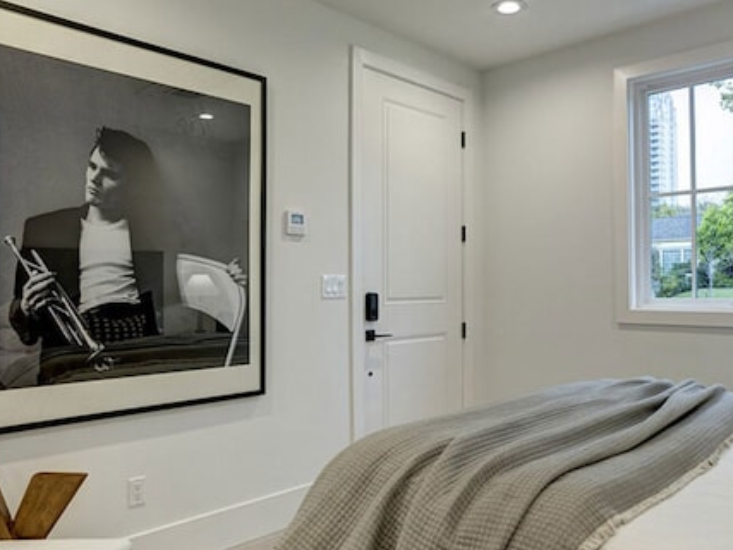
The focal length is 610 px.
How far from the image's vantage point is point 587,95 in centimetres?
352

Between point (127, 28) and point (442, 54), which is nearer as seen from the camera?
point (127, 28)

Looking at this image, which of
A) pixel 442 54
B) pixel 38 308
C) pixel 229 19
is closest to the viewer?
pixel 38 308

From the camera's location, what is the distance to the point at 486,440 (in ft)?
5.07

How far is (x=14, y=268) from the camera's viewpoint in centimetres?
223

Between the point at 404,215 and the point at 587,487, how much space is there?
250cm

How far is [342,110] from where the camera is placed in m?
3.30

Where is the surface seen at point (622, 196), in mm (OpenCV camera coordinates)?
(1428, -435, 3330)

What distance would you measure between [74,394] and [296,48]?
6.18 ft

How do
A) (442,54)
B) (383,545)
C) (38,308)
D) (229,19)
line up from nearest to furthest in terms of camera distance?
(383,545) < (38,308) < (229,19) < (442,54)

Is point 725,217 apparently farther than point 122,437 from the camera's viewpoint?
Yes

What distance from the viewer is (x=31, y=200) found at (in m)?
2.28

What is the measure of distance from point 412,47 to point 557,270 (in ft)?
5.16

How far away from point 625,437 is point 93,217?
2.01 metres

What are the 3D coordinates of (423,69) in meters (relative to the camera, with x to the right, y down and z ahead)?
(0.35, -1.22, 3.71)

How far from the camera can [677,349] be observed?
10.3 feet

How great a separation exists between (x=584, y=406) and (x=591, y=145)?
6.67ft

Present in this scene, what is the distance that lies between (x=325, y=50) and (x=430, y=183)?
38.7 inches

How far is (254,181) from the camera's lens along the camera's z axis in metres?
2.90

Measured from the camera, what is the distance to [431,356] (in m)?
3.74

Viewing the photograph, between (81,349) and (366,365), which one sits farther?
(366,365)

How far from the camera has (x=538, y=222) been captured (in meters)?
3.72

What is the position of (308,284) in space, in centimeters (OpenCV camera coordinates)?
(-29, 5, 313)
